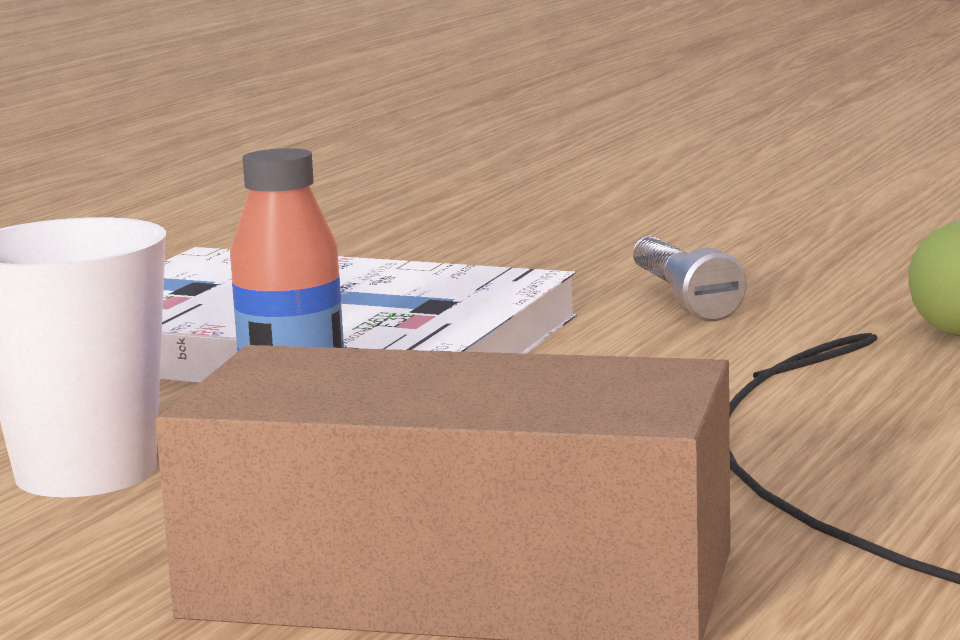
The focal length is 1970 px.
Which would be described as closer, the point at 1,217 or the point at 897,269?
the point at 897,269

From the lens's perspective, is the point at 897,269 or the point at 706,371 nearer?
the point at 706,371

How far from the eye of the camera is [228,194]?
144.0 centimetres

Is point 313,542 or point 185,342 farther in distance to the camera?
point 185,342

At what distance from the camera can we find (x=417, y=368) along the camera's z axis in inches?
29.07

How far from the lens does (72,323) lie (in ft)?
2.666

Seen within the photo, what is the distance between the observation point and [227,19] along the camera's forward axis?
247.7cm

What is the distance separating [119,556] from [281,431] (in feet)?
0.425

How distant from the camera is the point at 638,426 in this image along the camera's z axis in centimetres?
66.4

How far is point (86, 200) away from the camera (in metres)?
1.440

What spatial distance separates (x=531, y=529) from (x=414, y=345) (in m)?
0.292

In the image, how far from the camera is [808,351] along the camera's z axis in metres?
0.991

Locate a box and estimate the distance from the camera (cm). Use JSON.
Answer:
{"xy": [450, 493], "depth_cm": 67.5}

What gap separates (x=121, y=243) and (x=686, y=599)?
1.117 feet

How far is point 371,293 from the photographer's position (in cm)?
105.2

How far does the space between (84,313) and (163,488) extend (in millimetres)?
137

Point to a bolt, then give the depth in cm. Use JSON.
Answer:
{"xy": [695, 277], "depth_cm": 105.0}

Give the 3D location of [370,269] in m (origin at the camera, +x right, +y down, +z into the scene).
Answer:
(-0.061, -0.028, 1.103)

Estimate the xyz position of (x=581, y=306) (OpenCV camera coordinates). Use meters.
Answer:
(0.057, -0.008, 1.104)
